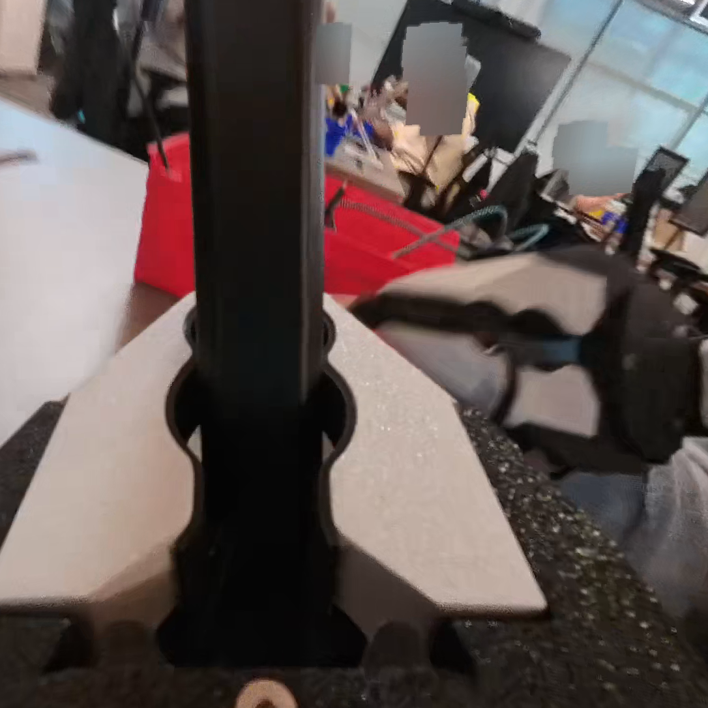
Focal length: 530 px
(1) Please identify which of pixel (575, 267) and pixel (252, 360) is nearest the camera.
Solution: Pixel (252, 360).
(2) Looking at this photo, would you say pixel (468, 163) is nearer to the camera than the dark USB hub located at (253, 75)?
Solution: No.
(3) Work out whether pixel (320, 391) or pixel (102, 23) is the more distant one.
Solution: Pixel (102, 23).
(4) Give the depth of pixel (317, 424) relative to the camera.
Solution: 10.0 cm.
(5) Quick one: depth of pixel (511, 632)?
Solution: 6.5 cm.
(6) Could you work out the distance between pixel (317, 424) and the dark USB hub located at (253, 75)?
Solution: 6.1 cm.
